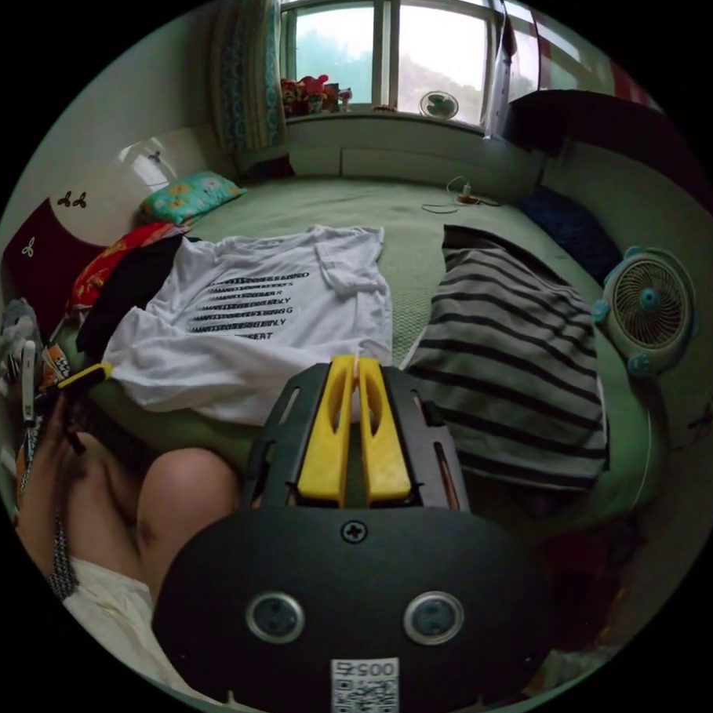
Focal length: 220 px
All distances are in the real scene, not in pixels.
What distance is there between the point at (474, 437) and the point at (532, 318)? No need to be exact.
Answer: 18 cm.
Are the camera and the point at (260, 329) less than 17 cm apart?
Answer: No.
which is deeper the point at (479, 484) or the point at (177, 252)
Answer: The point at (177, 252).
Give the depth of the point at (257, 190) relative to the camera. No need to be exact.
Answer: 117 cm.
